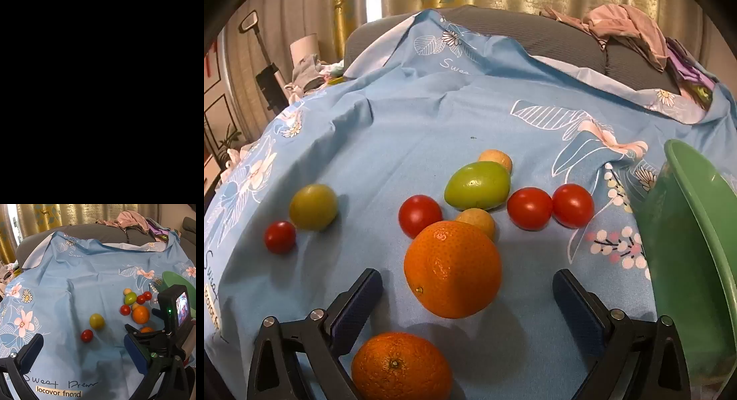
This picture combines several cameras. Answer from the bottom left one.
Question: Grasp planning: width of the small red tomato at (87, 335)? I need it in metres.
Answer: approx. 0.026 m

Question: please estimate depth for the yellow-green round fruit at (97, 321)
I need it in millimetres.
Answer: approx. 211 mm

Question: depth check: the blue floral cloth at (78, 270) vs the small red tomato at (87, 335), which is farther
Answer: the blue floral cloth

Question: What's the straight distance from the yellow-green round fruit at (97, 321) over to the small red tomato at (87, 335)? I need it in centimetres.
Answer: approx. 3.8 cm

